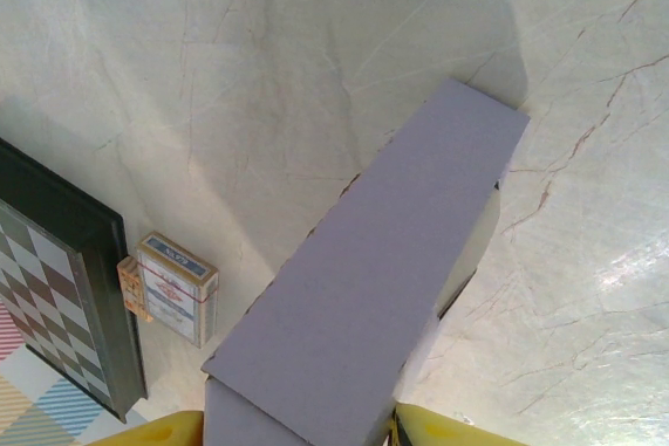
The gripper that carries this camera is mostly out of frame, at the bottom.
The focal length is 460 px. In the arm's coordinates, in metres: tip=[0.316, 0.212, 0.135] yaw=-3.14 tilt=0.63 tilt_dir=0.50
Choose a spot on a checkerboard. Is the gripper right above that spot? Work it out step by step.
Checkerboard: at (32, 268)
Spot straight below the gripper: (476, 158)
Offset right in the picture ≈ -0.321 m
Offset up in the picture ≈ -0.184 m
Picture right, in the arm's axes = (cos(yaw), sin(yaw)) = (cos(-3.14), sin(-3.14)) = (-1.000, -0.002)
Picture up, in the arm's axes = (-sin(yaw), cos(yaw)) = (0.002, -1.000)
Move = offset right × picture right + offset up × picture up = -0.321 × (-1.000, -0.002) + (-0.184) × (0.002, -1.000) = (0.321, 0.185) m
Goal = tip + move = (0.316, 0.212) + (0.321, 0.185) = (0.637, 0.397) m
Distance to move = √(0.321² + 0.185²) = 0.370 m
Lined up (within 0.02 m)? 0.370 ≥ 0.02, so no
